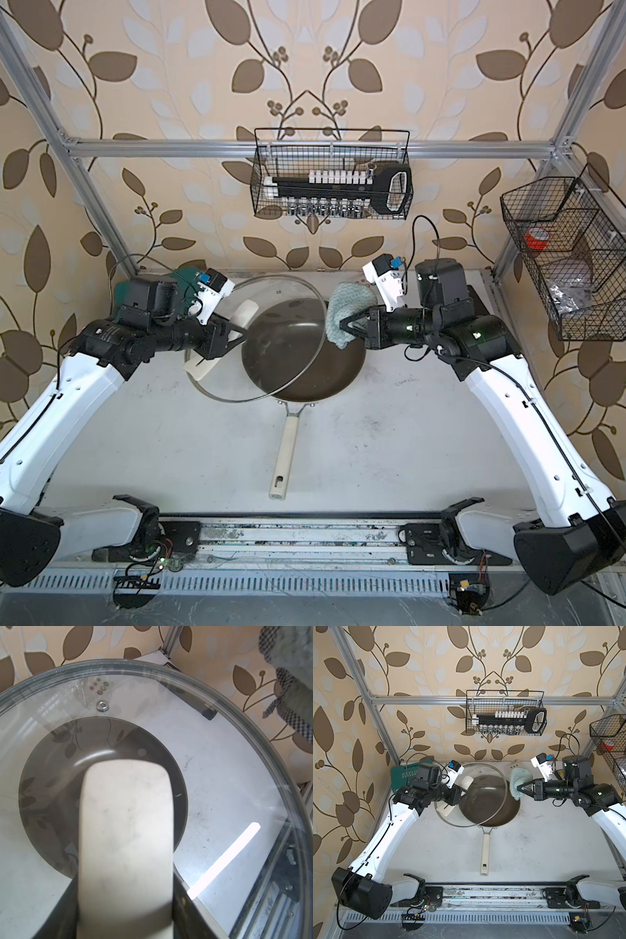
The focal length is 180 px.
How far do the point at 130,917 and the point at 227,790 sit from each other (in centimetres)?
54.4

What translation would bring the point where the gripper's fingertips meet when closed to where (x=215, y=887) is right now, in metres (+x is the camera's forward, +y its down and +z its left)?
(0.305, 0.159, -0.137)

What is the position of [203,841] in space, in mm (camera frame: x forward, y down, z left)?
(440, 130, -105)

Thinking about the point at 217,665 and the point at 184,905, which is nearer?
the point at 184,905

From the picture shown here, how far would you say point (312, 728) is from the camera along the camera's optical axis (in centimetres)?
18.8

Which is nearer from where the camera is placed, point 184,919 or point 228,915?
point 184,919

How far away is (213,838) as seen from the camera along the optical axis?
1.491 ft

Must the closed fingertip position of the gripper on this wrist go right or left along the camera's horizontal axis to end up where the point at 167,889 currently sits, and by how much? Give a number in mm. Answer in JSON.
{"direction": "right", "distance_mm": 21}

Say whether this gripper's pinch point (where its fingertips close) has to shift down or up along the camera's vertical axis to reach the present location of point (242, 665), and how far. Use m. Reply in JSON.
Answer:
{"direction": "up", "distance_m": 0.426}

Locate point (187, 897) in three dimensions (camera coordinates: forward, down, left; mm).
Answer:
(79, 47, -13)

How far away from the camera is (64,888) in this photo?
0.944ft

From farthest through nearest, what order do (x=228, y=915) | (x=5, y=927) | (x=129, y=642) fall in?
1. (x=129, y=642)
2. (x=228, y=915)
3. (x=5, y=927)

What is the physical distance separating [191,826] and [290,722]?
0.945ft

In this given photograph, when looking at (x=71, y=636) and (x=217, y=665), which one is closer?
(x=71, y=636)

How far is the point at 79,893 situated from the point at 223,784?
503 millimetres

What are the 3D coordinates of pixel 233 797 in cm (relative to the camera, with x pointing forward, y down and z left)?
(50.6, 3.7, -19.9)

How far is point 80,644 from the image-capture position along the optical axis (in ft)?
1.493

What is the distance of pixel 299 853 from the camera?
0.429ft

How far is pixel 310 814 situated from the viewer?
0.641 meters

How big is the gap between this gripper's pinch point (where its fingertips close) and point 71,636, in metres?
0.565

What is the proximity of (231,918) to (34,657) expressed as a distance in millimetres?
716

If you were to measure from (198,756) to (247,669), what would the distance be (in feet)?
1.196

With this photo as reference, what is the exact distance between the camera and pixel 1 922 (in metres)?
0.231

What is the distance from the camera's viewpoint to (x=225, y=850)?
0.449 metres

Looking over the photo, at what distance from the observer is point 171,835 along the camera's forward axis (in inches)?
2.99

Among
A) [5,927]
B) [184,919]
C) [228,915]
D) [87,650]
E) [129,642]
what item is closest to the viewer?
[184,919]
